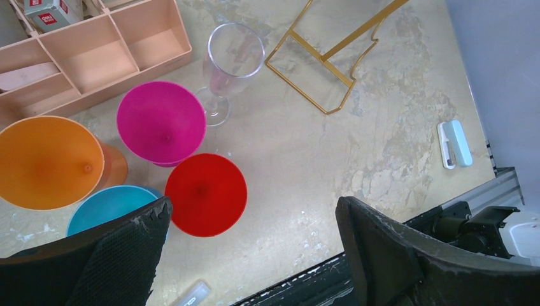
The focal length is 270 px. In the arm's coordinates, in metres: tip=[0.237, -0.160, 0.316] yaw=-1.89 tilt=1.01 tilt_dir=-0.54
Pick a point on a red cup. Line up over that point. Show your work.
Red cup: at (206, 194)
Spot straight below the gripper: (219, 198)
Error right in the image ~ -0.014 m
Error up in the image ~ 0.004 m
Image right, in the arm's axes = (cos(yaw), sin(yaw)) = (cos(-1.89), sin(-1.89)) = (-0.314, -0.949)
Image up, in the arm's axes = (-sin(yaw), cos(yaw)) = (0.949, -0.314)
Move = error right * image right + error up * image up = -0.014 * (-0.314, -0.949) + 0.004 * (0.949, -0.314) = (0.008, 0.012) m
Target = tip + move = (0.237, -0.160) + (0.008, 0.012) = (0.245, -0.148) m
Length of the move = sqrt(0.008**2 + 0.012**2) = 0.014 m
Lined up before moving (within 0.02 m)? 0.014 < 0.02, so yes
